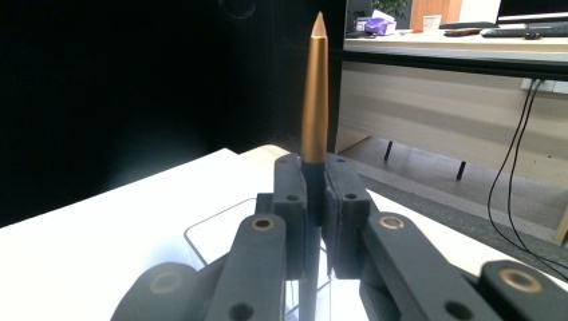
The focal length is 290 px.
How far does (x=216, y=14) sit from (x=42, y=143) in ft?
2.696

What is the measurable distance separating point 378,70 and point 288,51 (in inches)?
17.31

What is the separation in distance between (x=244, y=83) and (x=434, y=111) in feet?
2.838

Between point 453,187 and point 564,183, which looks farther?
point 453,187

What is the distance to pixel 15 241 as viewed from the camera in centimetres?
35.9

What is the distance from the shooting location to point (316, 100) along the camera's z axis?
8.7 cm

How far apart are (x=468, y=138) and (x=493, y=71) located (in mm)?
517

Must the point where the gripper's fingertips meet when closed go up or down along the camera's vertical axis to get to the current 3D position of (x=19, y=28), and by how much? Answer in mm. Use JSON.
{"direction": "up", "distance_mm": 390}

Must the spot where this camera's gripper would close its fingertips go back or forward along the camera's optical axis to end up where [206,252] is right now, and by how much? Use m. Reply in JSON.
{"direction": "forward", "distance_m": 0.075}

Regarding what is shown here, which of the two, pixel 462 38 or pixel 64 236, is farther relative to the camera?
pixel 462 38

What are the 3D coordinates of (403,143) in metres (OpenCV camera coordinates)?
(0.596, -0.081, 1.437)

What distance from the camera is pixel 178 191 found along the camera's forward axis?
0.434 meters

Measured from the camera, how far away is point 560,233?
1.109 meters

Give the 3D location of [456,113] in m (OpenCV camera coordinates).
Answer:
(0.717, -0.196, 1.202)

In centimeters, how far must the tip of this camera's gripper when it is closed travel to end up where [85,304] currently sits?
28.0

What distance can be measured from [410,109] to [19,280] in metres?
1.398

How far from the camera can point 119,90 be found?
105.4cm

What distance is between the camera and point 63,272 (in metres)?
0.307

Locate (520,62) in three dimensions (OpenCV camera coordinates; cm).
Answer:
(58.7, -24.3, 71.5)

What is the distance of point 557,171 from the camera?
1032 mm

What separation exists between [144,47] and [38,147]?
0.490 meters

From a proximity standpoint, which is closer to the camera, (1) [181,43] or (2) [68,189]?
(2) [68,189]

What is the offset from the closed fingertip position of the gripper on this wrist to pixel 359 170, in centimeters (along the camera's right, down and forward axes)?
(44.5, 5.6, 162.2)

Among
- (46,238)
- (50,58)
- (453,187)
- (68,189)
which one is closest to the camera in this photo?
(46,238)

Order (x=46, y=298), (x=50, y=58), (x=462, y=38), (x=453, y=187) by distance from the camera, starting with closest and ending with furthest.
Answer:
(x=46, y=298), (x=50, y=58), (x=462, y=38), (x=453, y=187)

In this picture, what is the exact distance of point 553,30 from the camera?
104.4 centimetres

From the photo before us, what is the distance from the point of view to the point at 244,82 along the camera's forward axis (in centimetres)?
137.7
